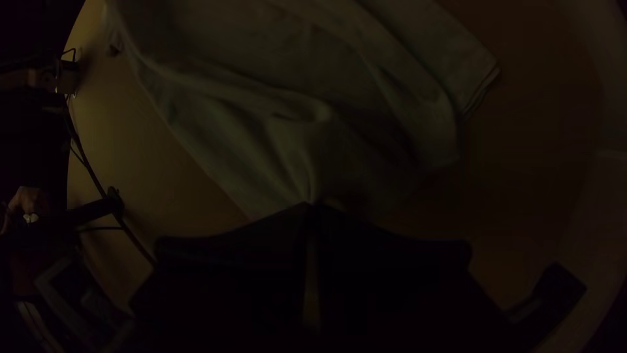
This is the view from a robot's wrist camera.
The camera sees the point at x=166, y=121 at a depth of 19.0 cm.
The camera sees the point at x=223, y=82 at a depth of 17.4 cm.
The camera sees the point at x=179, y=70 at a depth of 17.7 cm.
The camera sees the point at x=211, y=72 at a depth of 17.6 cm.
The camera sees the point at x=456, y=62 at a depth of 17.3 cm.
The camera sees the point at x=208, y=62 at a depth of 17.9 cm.
